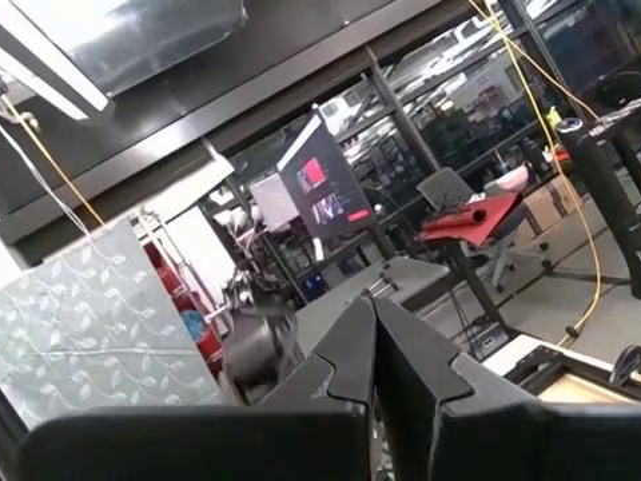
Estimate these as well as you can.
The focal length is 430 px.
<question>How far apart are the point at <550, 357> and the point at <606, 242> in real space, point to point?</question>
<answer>My estimate is 2.77 meters.</answer>
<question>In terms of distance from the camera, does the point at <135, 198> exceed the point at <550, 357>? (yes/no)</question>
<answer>Yes</answer>
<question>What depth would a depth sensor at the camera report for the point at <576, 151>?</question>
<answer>It's about 2.16 meters away.</answer>
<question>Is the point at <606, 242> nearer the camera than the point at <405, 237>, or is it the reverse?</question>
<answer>Should be the point at <606, 242>.</answer>
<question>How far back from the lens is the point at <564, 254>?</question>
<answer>Roughly 3.16 meters from the viewpoint.</answer>
